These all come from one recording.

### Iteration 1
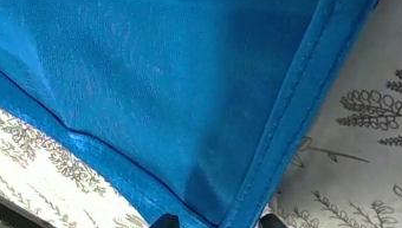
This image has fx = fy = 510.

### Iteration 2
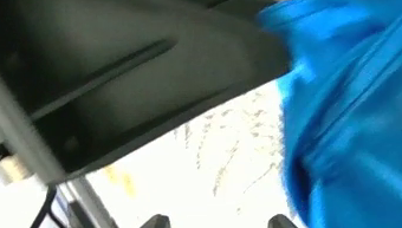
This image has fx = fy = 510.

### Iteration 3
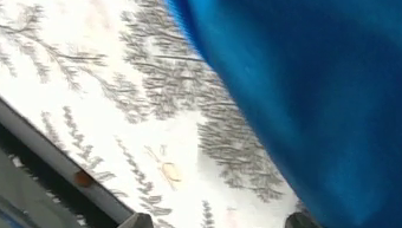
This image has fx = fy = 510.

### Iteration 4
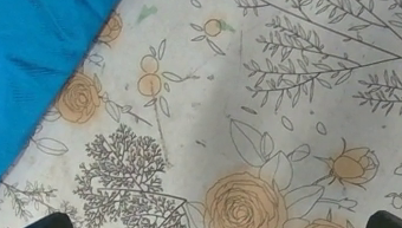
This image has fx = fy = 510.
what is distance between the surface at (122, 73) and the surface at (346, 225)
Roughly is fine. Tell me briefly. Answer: That's roughly 131 mm.
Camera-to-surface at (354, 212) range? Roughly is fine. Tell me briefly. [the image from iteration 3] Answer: Approximately 124 mm.
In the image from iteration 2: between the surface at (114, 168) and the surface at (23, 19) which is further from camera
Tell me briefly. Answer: The surface at (114, 168) lies farther out.
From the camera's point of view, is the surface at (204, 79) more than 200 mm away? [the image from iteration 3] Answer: no
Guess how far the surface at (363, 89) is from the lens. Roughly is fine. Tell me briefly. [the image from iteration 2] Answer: That's 144 mm.
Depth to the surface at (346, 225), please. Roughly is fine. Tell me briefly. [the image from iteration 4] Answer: Roughly 221 mm from the viewpoint.
